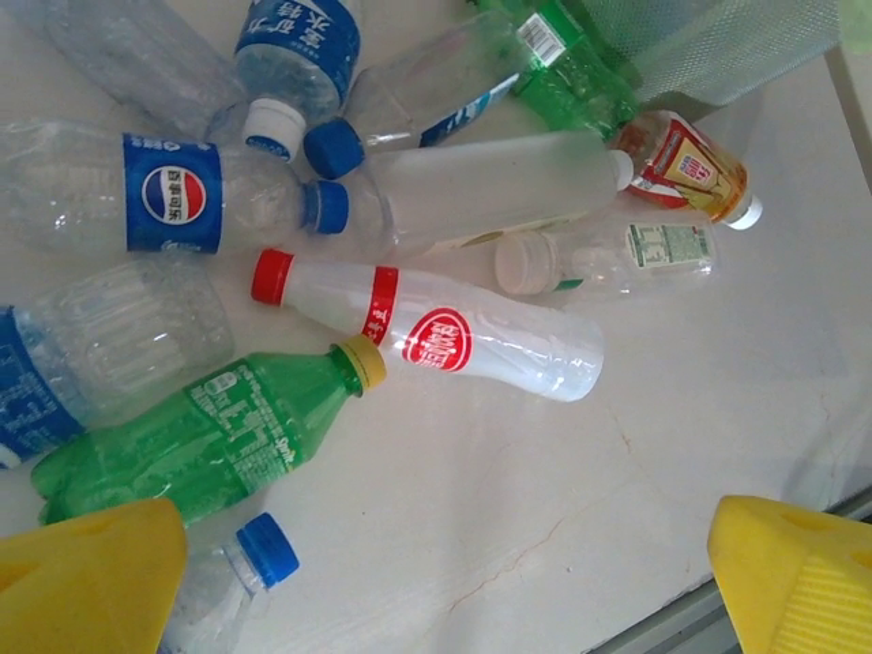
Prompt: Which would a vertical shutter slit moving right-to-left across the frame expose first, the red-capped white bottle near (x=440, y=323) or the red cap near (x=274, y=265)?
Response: the red-capped white bottle

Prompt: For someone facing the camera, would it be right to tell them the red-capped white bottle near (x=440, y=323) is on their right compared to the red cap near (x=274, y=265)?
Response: no

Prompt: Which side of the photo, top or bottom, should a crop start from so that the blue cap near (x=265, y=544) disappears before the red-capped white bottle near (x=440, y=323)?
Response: bottom

